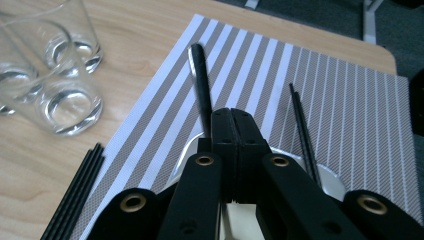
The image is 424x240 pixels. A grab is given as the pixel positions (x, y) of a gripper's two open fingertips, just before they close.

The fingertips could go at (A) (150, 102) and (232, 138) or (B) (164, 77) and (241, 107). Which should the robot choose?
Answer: B

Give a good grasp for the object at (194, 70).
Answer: [[176, 102], [224, 91]]

